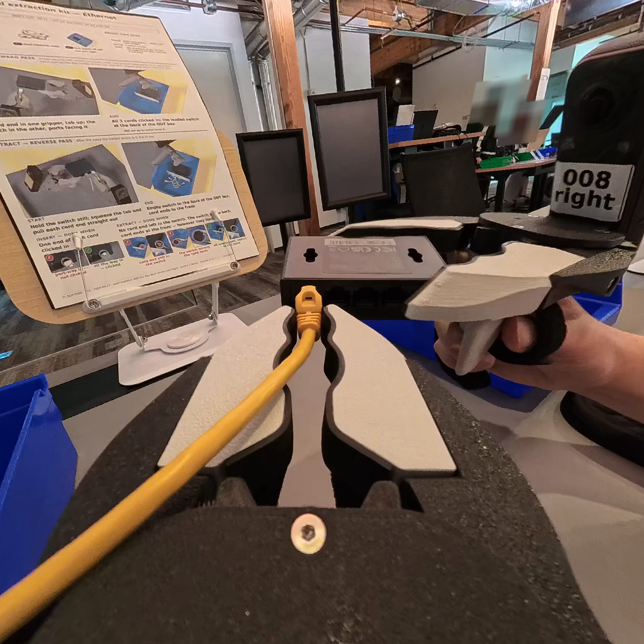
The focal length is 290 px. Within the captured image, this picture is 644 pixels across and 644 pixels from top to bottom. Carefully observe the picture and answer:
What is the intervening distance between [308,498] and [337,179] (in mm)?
944

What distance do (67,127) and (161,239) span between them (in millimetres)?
169

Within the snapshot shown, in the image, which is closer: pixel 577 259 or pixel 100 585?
pixel 100 585

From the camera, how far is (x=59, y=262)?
1.175 feet

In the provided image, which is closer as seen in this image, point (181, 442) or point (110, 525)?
point (110, 525)

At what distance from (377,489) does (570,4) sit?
7.60m

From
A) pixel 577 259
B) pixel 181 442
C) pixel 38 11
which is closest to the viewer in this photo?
pixel 181 442

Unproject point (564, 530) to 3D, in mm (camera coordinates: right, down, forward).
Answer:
(173, 149, 213)

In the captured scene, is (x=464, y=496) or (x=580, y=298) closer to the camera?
(x=464, y=496)

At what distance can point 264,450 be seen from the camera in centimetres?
6.7

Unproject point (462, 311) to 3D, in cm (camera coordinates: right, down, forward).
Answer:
(5.2, -0.4, 11.1)

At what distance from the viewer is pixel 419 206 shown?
122.1 centimetres

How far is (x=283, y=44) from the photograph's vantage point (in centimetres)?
256.3

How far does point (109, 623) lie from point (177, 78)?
0.63 metres

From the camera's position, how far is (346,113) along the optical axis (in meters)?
0.90

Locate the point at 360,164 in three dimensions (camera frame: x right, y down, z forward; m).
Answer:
(0.121, -0.513, 0.975)

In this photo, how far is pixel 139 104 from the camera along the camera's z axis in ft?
1.38

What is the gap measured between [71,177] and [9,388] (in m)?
0.27

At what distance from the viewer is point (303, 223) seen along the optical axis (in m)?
3.21

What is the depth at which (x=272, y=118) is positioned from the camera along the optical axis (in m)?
4.39

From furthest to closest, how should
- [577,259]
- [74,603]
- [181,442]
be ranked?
1. [577,259]
2. [181,442]
3. [74,603]

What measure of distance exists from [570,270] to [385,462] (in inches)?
4.46

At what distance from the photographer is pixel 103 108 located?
0.40 m
